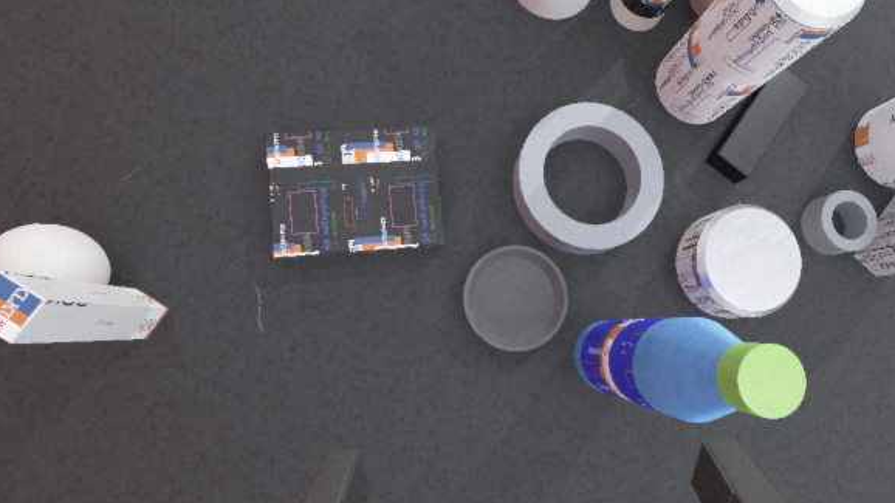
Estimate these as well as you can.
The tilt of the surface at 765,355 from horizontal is 1 degree.
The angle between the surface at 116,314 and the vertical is 0 degrees.
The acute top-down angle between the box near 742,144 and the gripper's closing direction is 52 degrees.
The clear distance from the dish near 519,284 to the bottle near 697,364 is 20 mm.
